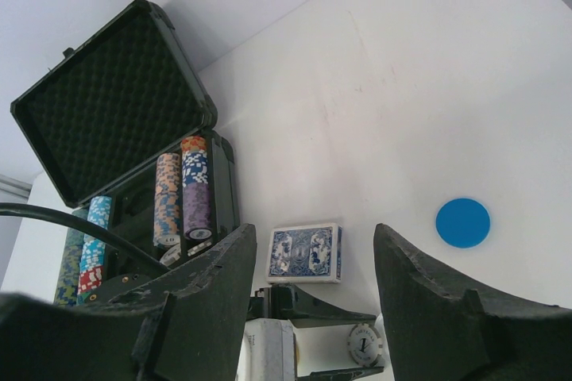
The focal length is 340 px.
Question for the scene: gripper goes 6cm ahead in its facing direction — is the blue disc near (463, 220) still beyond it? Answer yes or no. yes
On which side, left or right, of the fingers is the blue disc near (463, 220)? right
